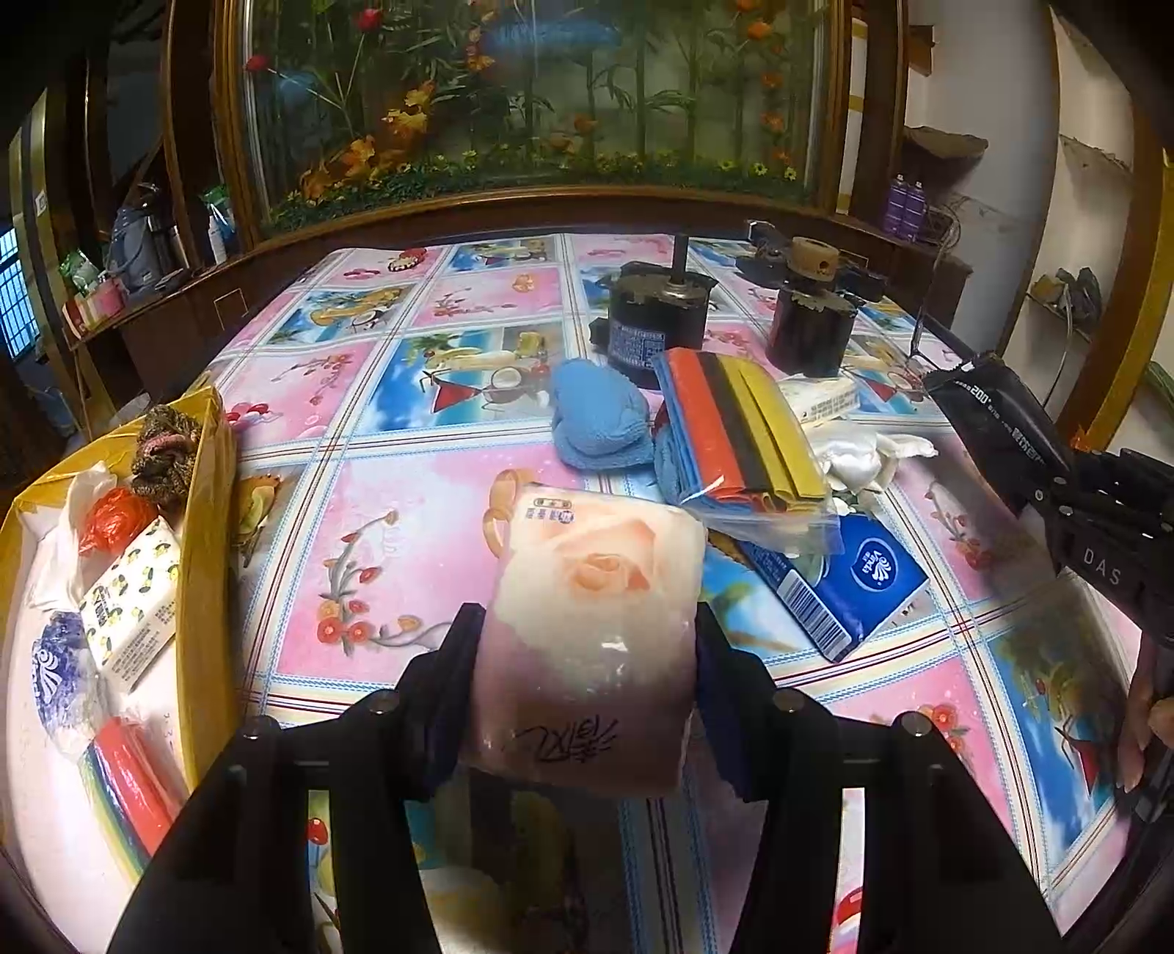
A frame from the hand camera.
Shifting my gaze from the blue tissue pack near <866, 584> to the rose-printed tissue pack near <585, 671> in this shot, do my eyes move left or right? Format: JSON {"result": "left"}
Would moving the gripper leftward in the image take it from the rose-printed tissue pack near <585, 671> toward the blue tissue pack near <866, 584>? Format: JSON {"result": "no"}
